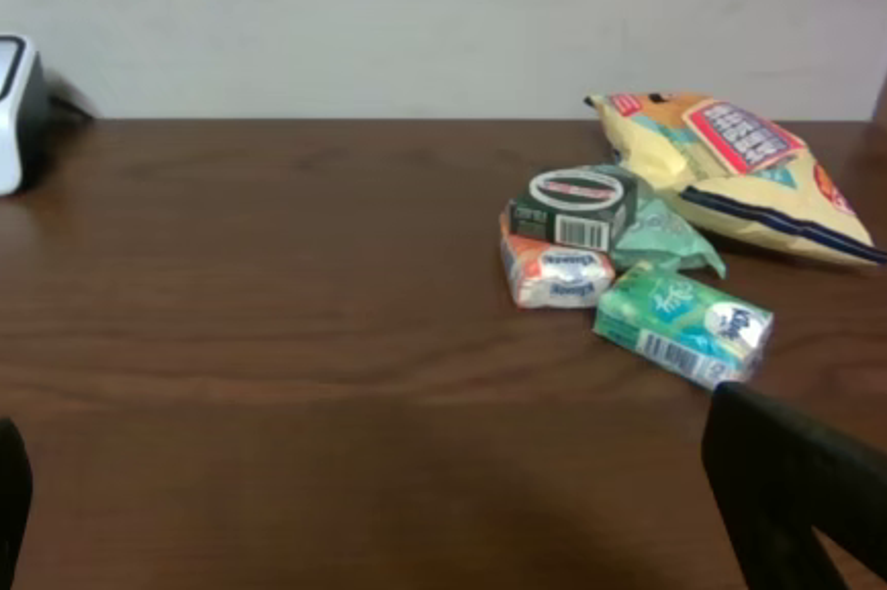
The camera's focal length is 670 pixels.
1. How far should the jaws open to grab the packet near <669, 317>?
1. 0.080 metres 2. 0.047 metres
2. 0.047 metres
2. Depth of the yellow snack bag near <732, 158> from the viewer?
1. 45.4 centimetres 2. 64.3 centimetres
1. 45.4 centimetres
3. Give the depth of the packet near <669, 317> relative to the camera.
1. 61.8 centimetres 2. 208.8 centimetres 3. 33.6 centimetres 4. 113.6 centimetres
3. 33.6 centimetres
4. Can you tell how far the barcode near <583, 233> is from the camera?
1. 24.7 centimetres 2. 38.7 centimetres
2. 38.7 centimetres
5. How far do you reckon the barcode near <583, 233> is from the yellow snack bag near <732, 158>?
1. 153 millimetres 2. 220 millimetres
1. 153 millimetres
